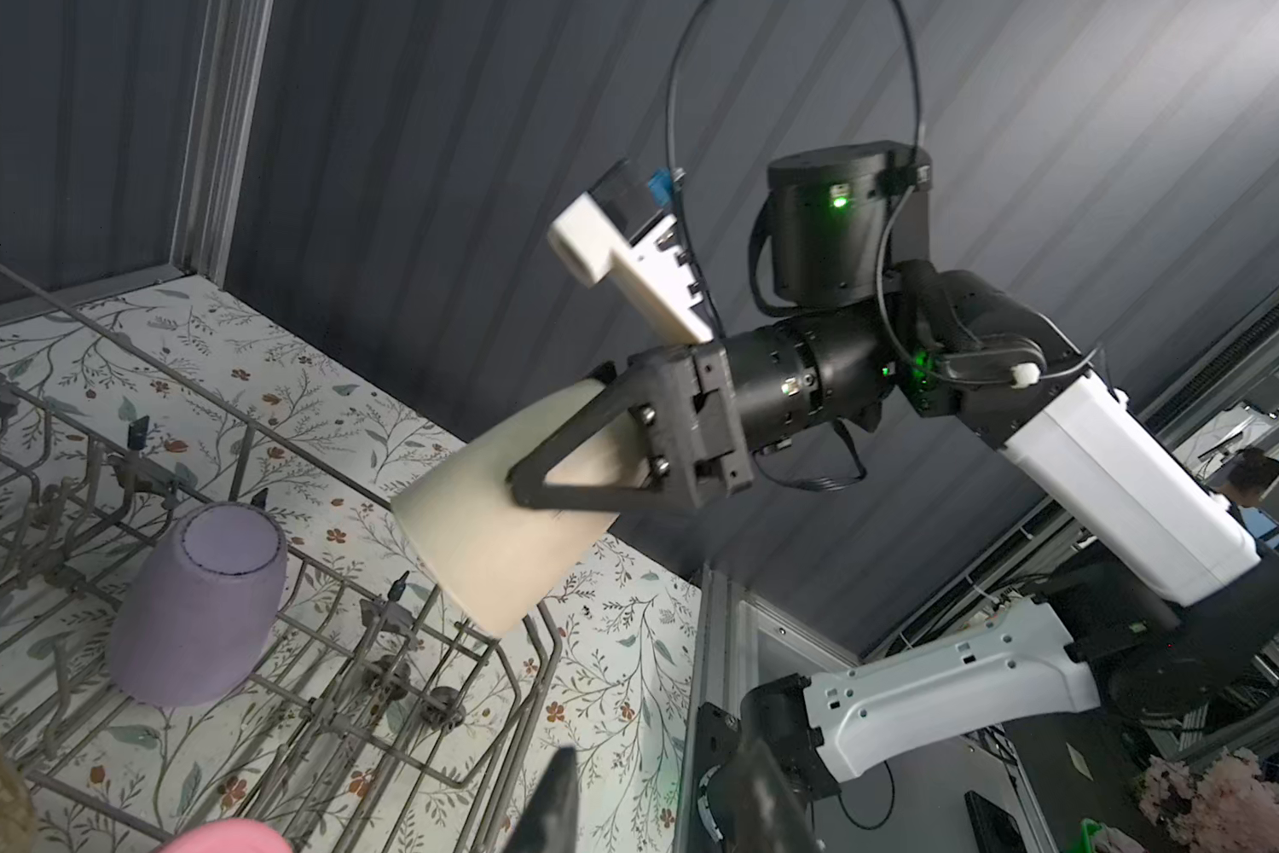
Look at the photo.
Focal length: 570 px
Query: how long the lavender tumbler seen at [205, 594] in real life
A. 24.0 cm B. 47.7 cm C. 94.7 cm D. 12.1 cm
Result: D
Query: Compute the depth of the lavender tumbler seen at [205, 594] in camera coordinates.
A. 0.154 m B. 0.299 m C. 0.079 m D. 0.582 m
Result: B
